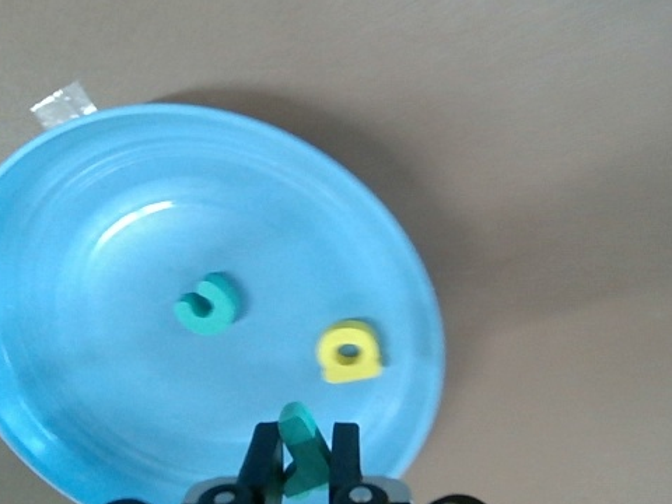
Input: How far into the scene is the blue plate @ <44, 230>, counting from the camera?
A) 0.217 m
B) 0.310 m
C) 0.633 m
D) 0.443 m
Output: A
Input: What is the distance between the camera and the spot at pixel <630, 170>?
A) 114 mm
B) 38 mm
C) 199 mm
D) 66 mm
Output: C
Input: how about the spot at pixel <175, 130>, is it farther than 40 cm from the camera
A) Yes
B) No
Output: B
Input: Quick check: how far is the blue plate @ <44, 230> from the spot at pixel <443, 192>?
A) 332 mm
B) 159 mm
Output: B
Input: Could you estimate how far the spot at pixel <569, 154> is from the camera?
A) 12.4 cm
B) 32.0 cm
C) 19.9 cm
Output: C
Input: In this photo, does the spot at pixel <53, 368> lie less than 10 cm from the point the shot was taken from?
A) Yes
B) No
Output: B
